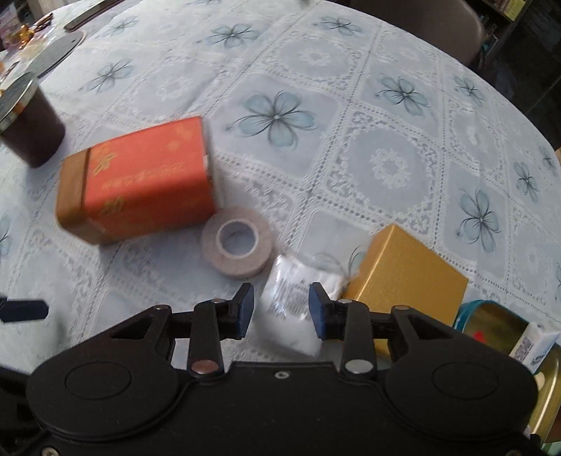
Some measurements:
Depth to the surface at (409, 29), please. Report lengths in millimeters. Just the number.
669
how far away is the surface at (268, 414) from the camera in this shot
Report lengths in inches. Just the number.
1.7
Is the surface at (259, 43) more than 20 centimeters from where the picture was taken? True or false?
true
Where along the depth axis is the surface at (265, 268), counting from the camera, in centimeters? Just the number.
19.8
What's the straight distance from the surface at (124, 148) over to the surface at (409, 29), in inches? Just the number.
40.4
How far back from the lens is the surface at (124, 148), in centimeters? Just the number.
15.2
